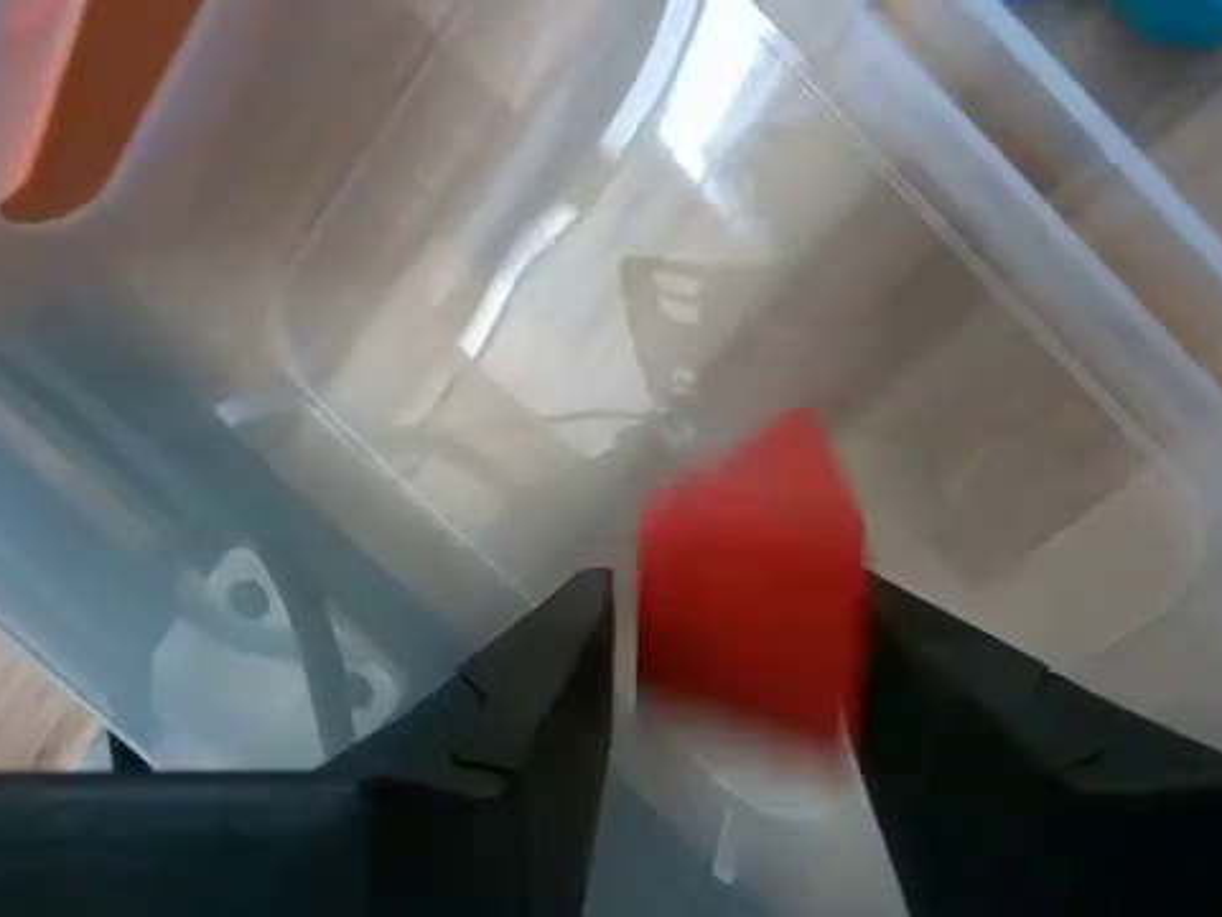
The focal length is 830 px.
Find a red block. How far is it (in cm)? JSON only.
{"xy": [752, 584], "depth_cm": 9.1}
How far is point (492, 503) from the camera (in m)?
0.192
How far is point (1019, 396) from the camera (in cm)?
15.4
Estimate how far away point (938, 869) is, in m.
0.076
